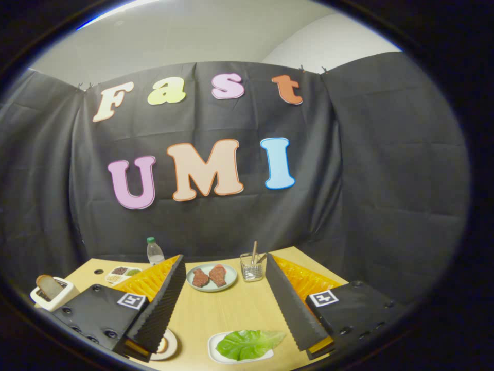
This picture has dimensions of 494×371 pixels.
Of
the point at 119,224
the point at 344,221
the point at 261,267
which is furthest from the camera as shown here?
the point at 344,221

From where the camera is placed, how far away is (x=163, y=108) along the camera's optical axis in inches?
31.31

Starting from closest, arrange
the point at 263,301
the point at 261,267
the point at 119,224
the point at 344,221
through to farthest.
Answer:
the point at 263,301 → the point at 261,267 → the point at 119,224 → the point at 344,221

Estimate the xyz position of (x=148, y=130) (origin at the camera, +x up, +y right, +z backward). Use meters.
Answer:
(0.358, -0.530, -0.774)

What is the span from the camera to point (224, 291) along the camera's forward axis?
1.649 feet

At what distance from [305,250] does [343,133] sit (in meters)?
0.90

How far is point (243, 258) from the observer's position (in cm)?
64.9

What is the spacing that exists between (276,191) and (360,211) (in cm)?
56.0

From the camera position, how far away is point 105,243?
26.69 inches

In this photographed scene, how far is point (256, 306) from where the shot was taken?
416 millimetres

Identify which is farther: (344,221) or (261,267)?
(344,221)

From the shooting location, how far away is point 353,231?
894 millimetres

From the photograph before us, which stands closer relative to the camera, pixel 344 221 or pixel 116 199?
pixel 116 199

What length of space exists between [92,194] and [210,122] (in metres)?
0.85

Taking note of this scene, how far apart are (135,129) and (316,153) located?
106.6 cm

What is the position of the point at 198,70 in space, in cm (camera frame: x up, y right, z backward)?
(89.3, -29.1, -84.8)

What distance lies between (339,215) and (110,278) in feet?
4.41

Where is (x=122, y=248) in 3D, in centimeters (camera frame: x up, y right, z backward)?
(-41.9, -70.7, -71.1)

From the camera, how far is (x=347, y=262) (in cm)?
89.8

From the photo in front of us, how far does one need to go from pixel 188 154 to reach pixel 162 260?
0.59 meters

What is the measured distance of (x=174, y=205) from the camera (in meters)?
0.80

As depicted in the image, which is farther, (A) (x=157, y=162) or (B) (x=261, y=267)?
(A) (x=157, y=162)

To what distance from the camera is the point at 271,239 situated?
2.961ft
